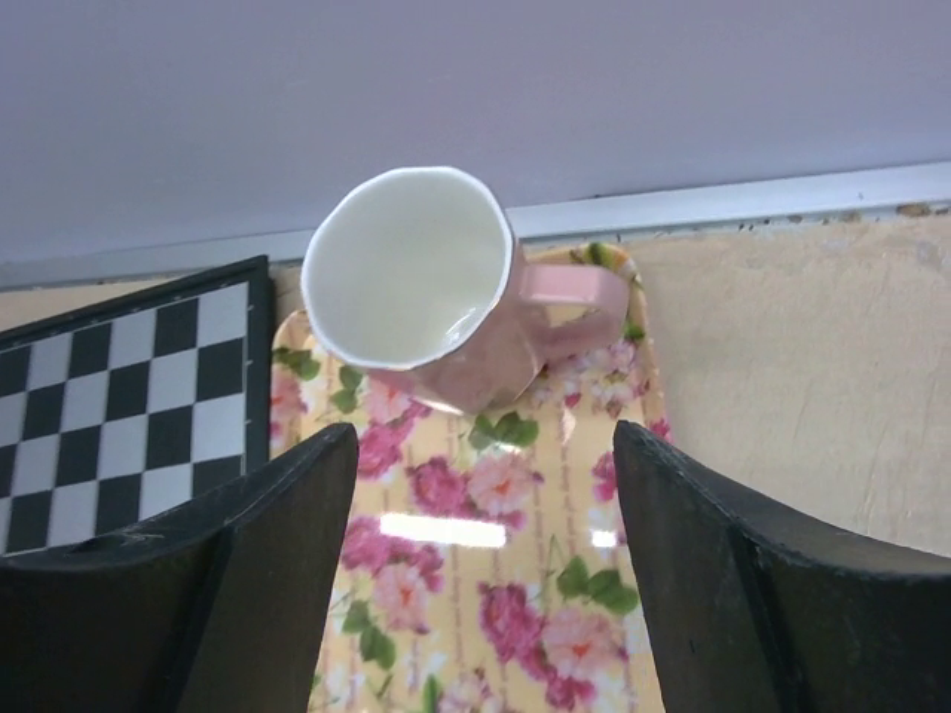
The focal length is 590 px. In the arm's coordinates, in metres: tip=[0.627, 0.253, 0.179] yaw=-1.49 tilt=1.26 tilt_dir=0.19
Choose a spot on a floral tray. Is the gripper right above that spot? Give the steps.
Floral tray: pixel (486, 590)
Going straight down, the gripper lands at: (580, 506)
Error right in the image ≈ -0.047 m
Error up in the image ≈ -0.038 m
Image right, in the arm's axes = (cos(yaw), sin(yaw)) = (cos(-1.49), sin(-1.49)) = (0.081, -0.997)
Image up, in the arm's axes = (-sin(yaw), cos(yaw)) = (0.997, 0.081)
Move = error right × image right + error up × image up = -0.047 × (0.081, -0.997) + (-0.038) × (0.997, 0.081) = (-0.042, 0.044) m
New position = tip + move = (0.627, 0.253) + (-0.042, 0.044) = (0.585, 0.297) m
Length of the move = √((-0.042)² + 0.044²) = 0.061 m
Lined up (within 0.02 m)? 0.061 ≥ 0.02, so no
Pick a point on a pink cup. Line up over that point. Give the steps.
Pink cup: pixel (424, 293)
Going straight down, the gripper lands at: (580, 506)
Error right in the image ≈ -0.059 m
Error up in the image ≈ 0.094 m
Image right, in the arm's axes = (cos(yaw), sin(yaw)) = (cos(-1.49), sin(-1.49)) = (0.081, -0.997)
Image up, in the arm's axes = (-sin(yaw), cos(yaw)) = (0.997, 0.081)
Move = error right × image right + error up × image up = -0.059 × (0.081, -0.997) + 0.094 × (0.997, 0.081) = (0.089, 0.066) m
New position = tip + move = (0.627, 0.253) + (0.089, 0.066) = (0.716, 0.319) m
Length of the move = √(0.089² + 0.066²) = 0.111 m
Already lined up (within 0.02 m)? 0.111 ≥ 0.02, so no
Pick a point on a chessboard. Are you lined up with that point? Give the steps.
Chessboard: pixel (137, 401)
Going straight down, the gripper lands at: (580, 506)
Error right in the image ≈ -0.268 m
Error up in the image ≈ 0.070 m
Image right, in the arm's axes = (cos(yaw), sin(yaw)) = (cos(-1.49), sin(-1.49)) = (0.081, -0.997)
Image up, in the arm's axes = (-sin(yaw), cos(yaw)) = (0.997, 0.081)
Move = error right × image right + error up × image up = -0.268 × (0.081, -0.997) + 0.070 × (0.997, 0.081) = (0.048, 0.273) m
New position = tip + move = (0.627, 0.253) + (0.048, 0.273) = (0.675, 0.526) m
Length of the move = √(0.048² + 0.273²) = 0.277 m
Lined up (within 0.02 m)? 0.277 ≥ 0.02, so no
